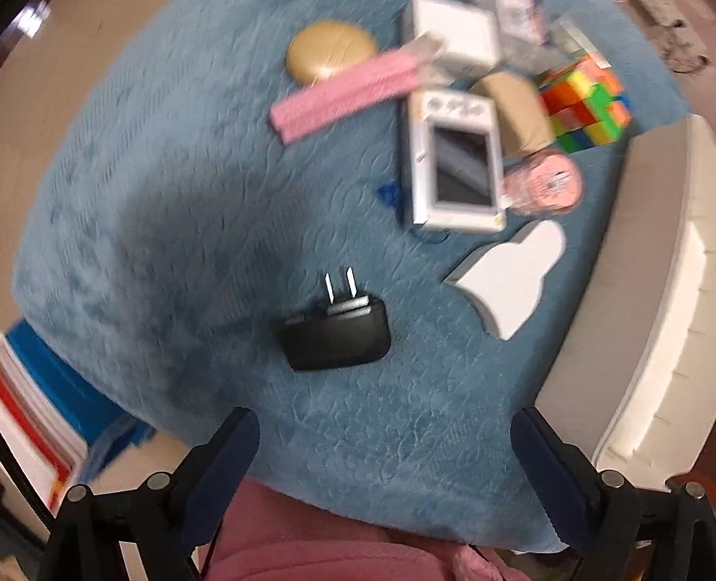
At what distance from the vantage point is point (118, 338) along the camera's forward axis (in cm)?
16.5

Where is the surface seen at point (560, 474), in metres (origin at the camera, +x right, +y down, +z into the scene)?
(0.052, 0.047, 0.064)

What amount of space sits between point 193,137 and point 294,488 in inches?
9.09

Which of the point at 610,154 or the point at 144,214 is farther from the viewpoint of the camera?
the point at 610,154

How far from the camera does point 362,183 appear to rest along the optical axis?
18.0 cm

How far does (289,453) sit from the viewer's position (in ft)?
0.625

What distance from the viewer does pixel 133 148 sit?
0.506 feet

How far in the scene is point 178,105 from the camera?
156mm

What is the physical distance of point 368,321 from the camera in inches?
6.89

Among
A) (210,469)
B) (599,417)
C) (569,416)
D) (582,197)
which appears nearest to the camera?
(210,469)

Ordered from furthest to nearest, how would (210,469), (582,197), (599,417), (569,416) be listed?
(582,197) > (569,416) > (599,417) > (210,469)

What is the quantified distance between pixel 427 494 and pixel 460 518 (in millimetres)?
52

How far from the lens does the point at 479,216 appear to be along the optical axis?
0.173 m

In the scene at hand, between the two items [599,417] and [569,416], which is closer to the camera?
[599,417]

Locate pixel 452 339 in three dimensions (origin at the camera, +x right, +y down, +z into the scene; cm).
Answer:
(5.9, 3.0, 19.9)

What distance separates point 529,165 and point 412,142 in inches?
3.33

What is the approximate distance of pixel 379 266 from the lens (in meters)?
0.187

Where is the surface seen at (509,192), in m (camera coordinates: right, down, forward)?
(0.094, -0.064, 0.188)

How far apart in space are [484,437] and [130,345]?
0.249 m

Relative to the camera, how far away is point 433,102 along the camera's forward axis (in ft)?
0.537

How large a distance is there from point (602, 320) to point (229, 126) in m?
0.268

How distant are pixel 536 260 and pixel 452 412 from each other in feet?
0.377
